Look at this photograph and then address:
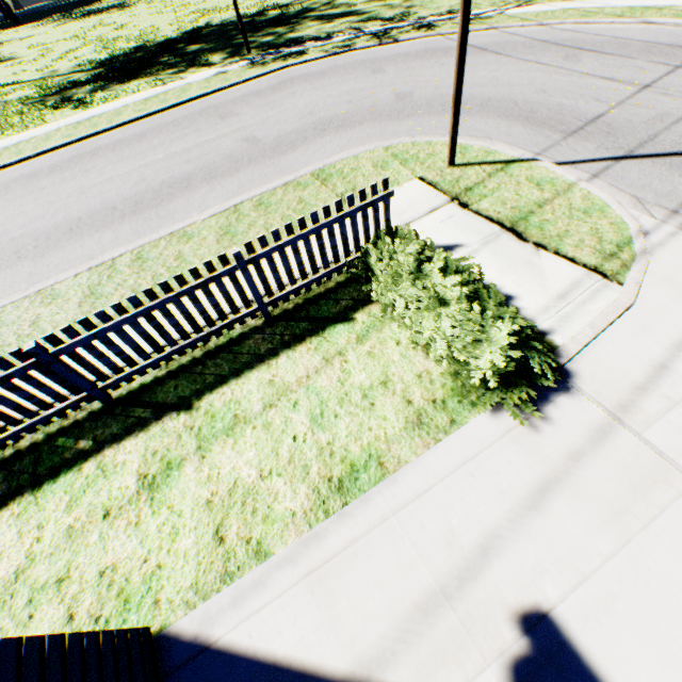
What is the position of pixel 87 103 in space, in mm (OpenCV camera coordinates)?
(-11266, -10555, 15180)

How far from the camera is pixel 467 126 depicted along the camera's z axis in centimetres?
819

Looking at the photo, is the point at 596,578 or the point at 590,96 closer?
the point at 596,578

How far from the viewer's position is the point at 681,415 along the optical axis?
11.5 ft

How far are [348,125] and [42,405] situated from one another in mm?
9280

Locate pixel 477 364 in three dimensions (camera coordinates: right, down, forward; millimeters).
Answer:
(1518, 266, 3781)

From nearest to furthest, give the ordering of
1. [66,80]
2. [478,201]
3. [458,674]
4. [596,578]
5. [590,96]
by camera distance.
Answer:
[458,674] < [596,578] < [478,201] < [590,96] < [66,80]

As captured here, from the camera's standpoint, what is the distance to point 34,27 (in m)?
43.6

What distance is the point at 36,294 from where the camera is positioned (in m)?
6.53

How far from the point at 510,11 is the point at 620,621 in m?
19.2

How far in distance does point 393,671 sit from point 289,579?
1099 mm

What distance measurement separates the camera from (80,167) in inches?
416

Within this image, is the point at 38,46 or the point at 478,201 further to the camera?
the point at 38,46

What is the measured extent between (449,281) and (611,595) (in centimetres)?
329

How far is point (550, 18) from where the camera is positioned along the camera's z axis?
12.1 meters

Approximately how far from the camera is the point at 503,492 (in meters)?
3.35

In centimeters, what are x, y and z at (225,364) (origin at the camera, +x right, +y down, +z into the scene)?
(-166, 34, 489)

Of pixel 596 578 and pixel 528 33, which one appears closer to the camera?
pixel 596 578

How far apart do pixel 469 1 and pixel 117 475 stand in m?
8.20

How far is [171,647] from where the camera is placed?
9.91 feet

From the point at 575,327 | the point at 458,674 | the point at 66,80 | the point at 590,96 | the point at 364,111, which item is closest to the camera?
the point at 458,674

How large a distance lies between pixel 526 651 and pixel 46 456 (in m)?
5.63

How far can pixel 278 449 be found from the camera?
3.99 m
